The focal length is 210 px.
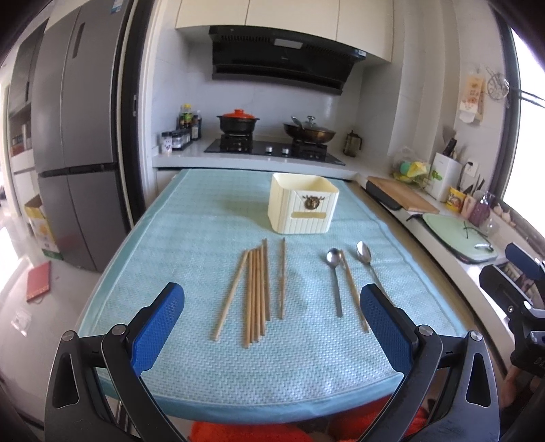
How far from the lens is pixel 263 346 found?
0.28 metres

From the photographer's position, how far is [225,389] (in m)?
0.21

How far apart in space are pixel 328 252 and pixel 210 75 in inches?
54.45

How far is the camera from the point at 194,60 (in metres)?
1.05

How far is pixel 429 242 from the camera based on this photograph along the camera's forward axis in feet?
1.71

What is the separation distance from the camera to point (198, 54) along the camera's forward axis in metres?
1.03

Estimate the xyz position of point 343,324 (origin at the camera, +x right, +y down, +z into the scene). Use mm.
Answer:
(128, 174, 324)

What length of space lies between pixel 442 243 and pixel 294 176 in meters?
0.50

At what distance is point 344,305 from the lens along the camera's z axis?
364 millimetres

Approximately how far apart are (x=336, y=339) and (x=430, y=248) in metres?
0.46

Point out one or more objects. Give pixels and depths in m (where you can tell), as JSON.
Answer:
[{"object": "stove", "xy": [273, 148]}, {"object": "cream utensil holder", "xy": [303, 208], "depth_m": 0.515}, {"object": "wok", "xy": [309, 133], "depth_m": 1.064}, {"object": "spoons", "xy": [333, 259], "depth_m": 0.459}, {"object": "red-lidded pot", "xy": [237, 121], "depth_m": 1.040}, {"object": "fridge", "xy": [75, 136]}]

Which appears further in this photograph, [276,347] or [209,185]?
[209,185]

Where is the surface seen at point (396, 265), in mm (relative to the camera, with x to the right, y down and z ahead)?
(338, 106, 484)

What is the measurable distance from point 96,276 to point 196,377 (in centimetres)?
147.6

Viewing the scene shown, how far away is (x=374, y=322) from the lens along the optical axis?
8.9cm

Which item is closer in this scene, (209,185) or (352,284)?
(352,284)

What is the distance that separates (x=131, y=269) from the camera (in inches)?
14.31
